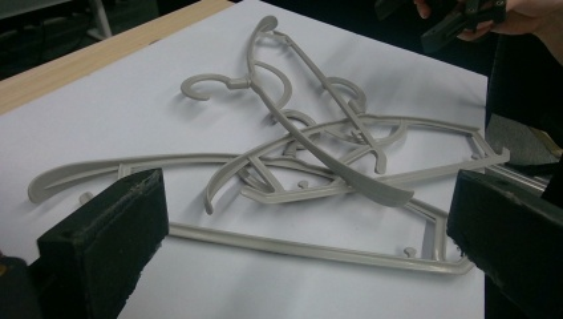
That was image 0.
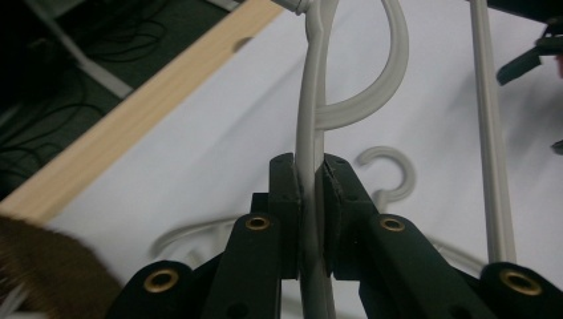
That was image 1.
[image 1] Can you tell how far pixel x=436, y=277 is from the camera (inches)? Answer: It's 2.2 inches away.
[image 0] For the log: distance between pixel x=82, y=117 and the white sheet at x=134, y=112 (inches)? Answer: 2.2 inches or so.
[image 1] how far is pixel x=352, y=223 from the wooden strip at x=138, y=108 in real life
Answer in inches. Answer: I'd say 17.2 inches.
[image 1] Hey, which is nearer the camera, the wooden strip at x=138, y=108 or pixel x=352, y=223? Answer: Pretty sure it's pixel x=352, y=223.
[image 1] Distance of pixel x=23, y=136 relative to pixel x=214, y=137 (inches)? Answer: The distance is about 56.3 inches.
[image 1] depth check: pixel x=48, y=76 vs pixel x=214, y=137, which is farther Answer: Farther: pixel x=48, y=76
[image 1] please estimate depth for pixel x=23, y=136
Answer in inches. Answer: Approximately 51.0 inches.
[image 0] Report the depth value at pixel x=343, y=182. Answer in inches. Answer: Pixel x=343, y=182 sits about 11.8 inches away.
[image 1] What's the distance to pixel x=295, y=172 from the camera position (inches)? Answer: The depth is 4.0 inches.
